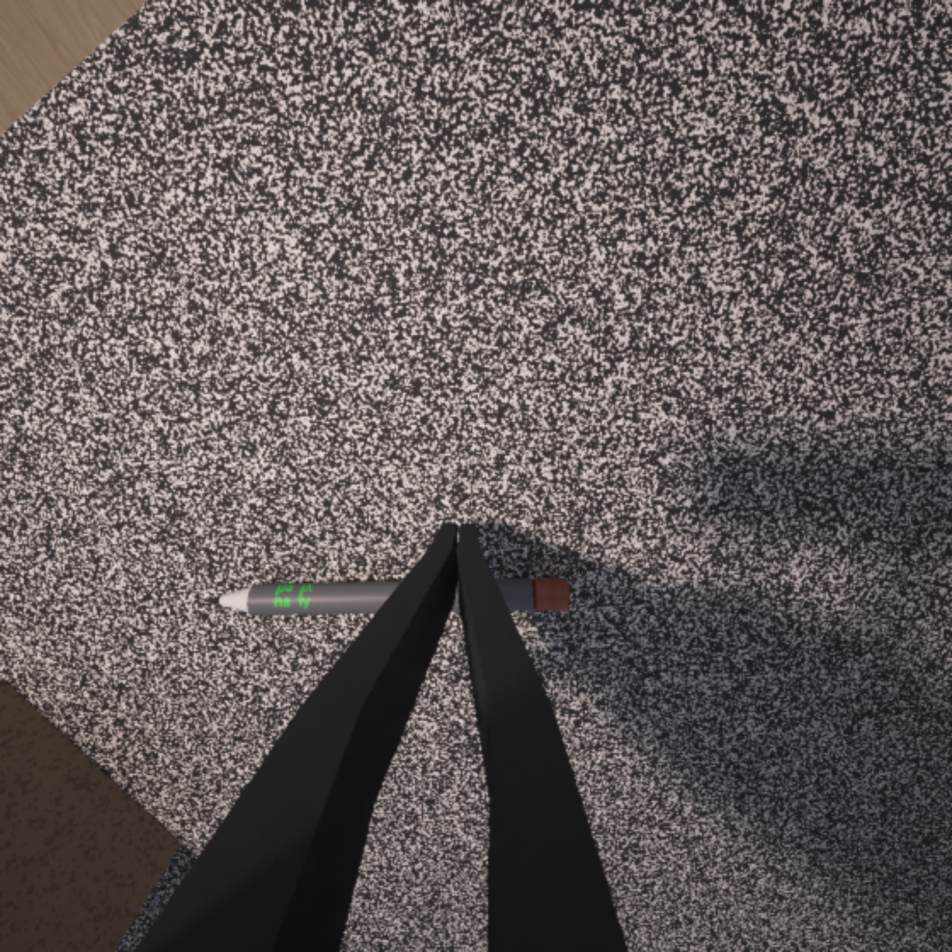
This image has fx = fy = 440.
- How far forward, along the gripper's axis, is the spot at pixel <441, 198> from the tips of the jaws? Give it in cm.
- Close to 2.0 cm.
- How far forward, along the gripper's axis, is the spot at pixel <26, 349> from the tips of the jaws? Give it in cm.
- Close to 1.6 cm.
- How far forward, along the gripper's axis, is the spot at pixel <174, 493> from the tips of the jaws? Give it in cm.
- Close to 1.5 cm.
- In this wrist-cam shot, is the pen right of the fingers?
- no
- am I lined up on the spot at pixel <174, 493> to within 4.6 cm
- no
